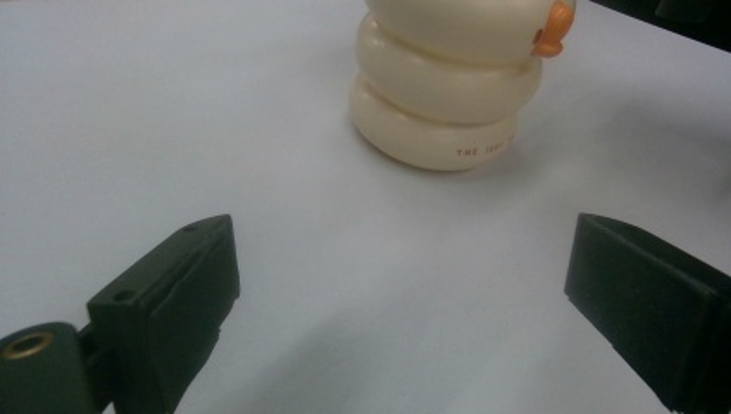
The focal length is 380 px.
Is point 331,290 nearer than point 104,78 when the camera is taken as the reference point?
Yes

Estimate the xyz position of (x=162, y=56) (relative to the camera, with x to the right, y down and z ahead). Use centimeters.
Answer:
(-14.1, -10.5, 25.9)

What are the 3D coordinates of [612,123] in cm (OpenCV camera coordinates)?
(19.1, -6.5, 28.8)

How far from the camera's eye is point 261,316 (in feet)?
0.465

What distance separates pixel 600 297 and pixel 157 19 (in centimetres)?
34.6

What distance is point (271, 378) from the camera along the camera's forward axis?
127 millimetres

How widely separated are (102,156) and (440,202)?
0.174 meters

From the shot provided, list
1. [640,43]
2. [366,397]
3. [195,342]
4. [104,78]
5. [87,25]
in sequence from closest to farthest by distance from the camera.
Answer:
[195,342]
[366,397]
[104,78]
[87,25]
[640,43]

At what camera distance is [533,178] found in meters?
0.226

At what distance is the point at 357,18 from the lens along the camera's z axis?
1.162ft

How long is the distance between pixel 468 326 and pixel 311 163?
0.115m

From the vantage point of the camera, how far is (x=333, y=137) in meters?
0.224

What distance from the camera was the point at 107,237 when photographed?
156 mm

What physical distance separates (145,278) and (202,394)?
77 mm

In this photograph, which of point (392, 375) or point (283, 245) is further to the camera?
point (283, 245)

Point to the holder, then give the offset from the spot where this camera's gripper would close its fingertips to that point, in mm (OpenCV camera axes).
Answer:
[449, 88], offset (28, -62, 58)

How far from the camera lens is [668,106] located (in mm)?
324

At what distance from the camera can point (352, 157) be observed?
0.213 metres
